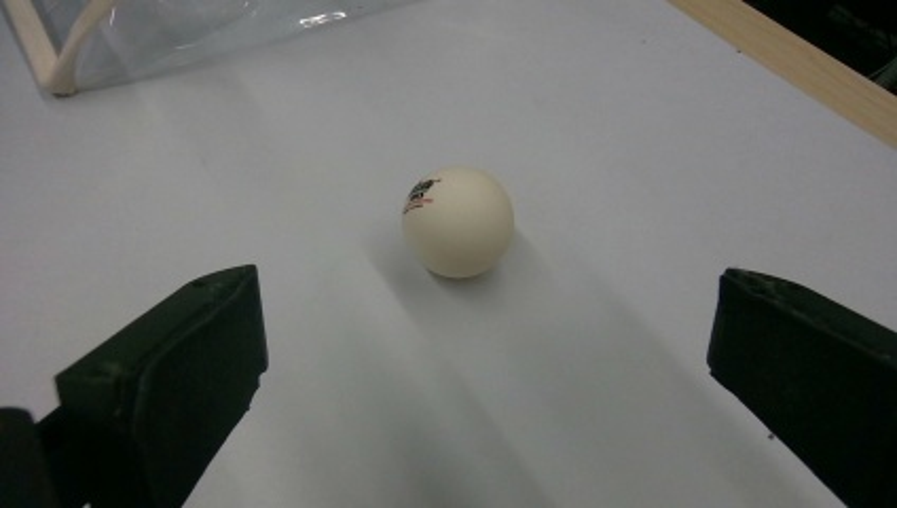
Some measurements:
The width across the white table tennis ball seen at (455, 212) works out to 1.5 inches.
